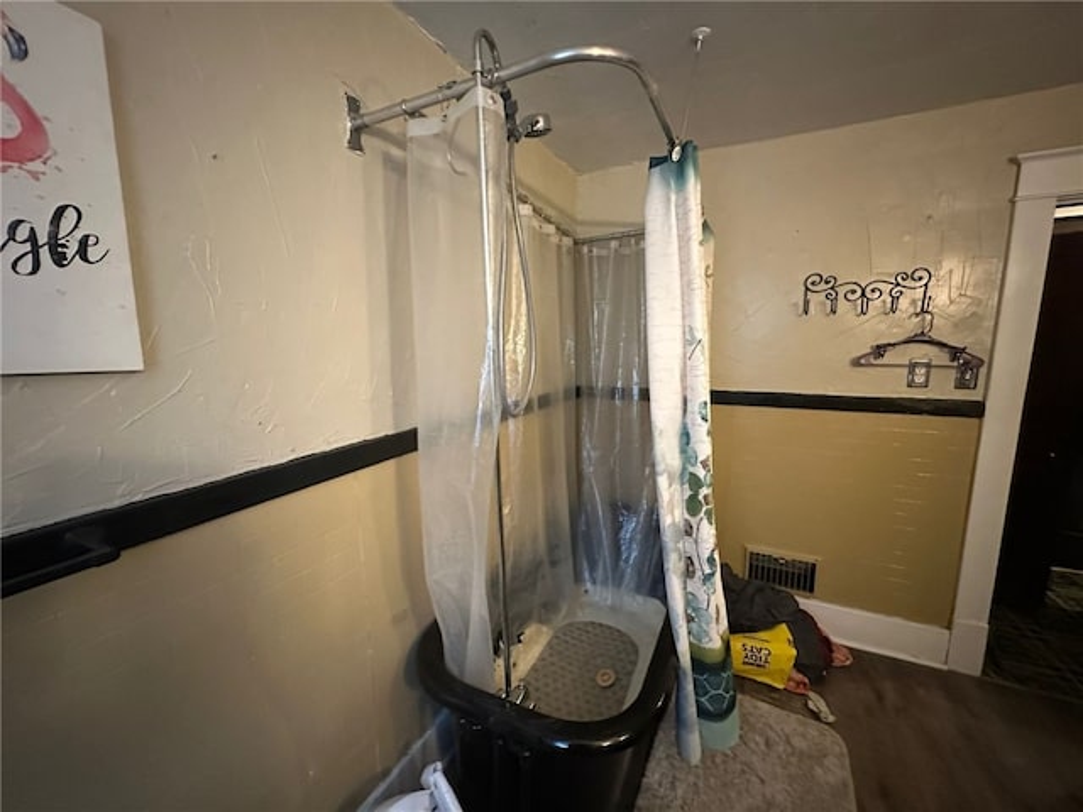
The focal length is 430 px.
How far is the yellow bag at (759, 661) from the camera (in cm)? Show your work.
Opposite edges: (731, 656), (796, 656)
True size: about 23.9 cm
Size in pixels = 796 - 731 = 65 px
Depth = focal length * true size / size in pixels = 430 * 23.9 / 65 = 158.1 cm
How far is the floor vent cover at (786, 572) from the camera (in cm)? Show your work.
Opposite edges: (746, 566), (816, 577)
True size: about 30.9 cm
Size in pixels = sqrt((816 - 746)^2 + (577 - 566)^2) = 71 px
Depth = focal length * true size / size in pixels = 430 * 30.9 / 71 = 187.1 cm
